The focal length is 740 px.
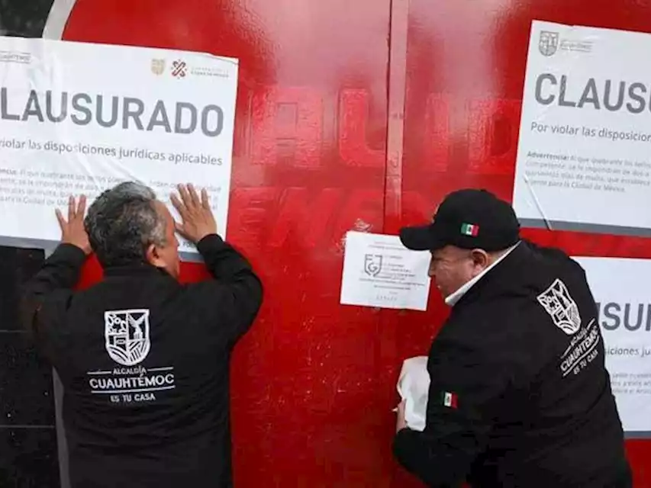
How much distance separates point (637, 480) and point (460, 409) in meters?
0.89

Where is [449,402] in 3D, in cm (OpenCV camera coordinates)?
(24, 30, 141)

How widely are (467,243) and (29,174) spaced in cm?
102

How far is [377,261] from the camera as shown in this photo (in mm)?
1817

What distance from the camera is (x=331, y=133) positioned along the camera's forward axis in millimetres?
1770

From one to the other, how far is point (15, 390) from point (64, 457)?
0.68ft

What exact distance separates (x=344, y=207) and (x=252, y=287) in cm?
31

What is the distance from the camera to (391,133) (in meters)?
1.77

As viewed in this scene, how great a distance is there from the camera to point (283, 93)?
1.76 m

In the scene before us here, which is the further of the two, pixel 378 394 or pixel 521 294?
pixel 378 394

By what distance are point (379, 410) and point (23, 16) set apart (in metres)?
1.27

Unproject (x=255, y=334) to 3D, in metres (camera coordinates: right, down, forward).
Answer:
(-0.17, 0.22, 1.85)

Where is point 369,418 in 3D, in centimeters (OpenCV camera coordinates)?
(11, 45, 189)

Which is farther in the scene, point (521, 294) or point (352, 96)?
point (352, 96)

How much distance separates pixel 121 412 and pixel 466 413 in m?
0.70

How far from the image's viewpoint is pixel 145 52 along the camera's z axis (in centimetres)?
173

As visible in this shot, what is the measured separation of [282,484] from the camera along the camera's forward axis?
75.5 inches

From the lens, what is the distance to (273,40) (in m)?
1.74

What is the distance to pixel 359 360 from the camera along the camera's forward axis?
73.5 inches

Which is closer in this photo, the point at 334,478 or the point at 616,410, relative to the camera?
the point at 616,410

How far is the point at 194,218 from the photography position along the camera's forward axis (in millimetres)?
1772
